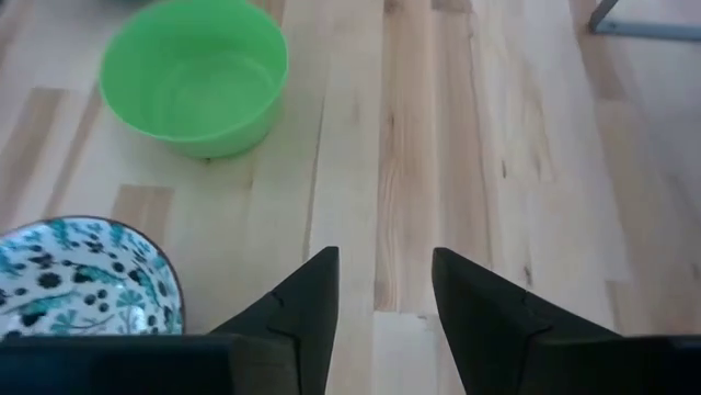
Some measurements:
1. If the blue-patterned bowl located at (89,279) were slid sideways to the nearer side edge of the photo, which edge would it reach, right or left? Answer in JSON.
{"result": "left"}
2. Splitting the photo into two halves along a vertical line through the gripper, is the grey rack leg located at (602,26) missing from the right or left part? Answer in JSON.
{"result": "left"}
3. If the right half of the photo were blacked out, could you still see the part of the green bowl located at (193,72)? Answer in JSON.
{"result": "yes"}
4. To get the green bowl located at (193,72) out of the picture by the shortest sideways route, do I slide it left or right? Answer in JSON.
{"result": "left"}
